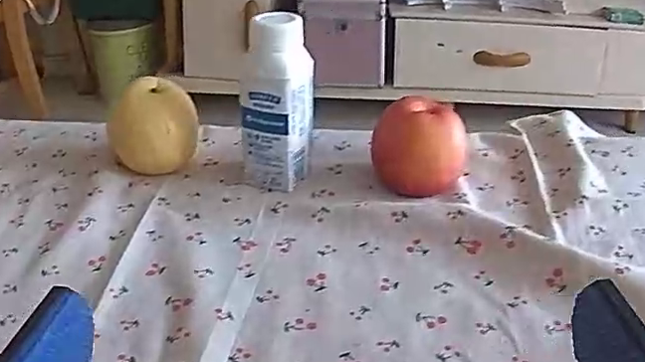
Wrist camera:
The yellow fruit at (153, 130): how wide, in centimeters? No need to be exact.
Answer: Approximately 8 centimeters.
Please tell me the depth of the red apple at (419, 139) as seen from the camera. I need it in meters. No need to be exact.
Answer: Approximately 0.46 meters.
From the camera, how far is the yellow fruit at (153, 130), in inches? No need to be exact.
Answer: Approximately 19 inches.
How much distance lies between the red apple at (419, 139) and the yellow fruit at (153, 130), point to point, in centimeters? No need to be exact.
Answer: Approximately 21 centimeters.
